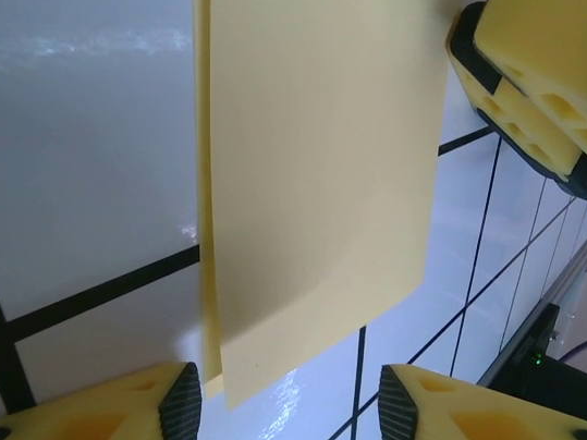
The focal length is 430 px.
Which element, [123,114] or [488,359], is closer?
[123,114]

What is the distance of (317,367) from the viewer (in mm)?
137

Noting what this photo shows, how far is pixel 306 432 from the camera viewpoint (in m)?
0.144

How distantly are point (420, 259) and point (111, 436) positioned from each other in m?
0.133

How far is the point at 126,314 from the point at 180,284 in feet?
0.039

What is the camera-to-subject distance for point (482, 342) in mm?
292

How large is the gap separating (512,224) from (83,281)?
0.247 meters

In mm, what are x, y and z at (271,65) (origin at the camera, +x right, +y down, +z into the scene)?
(-4, -31, 87)

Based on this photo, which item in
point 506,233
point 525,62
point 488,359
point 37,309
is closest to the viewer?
point 37,309

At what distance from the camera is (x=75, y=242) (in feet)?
0.223

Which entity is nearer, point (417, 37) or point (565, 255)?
point (417, 37)

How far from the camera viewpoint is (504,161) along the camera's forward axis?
0.210m

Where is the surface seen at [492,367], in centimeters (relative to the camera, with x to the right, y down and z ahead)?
(15.6, 11.5, 33.6)

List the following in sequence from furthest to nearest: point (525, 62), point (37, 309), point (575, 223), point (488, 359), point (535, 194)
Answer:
point (575, 223) > point (488, 359) > point (535, 194) > point (525, 62) > point (37, 309)

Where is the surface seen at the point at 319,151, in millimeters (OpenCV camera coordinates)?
(6, -17, 105)

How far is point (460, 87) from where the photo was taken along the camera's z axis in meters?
0.152

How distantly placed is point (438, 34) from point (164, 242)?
10.3cm

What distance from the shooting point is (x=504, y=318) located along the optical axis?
318 mm

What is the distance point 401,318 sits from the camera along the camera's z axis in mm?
175

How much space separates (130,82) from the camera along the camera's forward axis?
6.7 cm

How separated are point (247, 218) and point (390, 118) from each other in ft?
0.184

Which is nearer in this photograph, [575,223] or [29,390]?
[29,390]
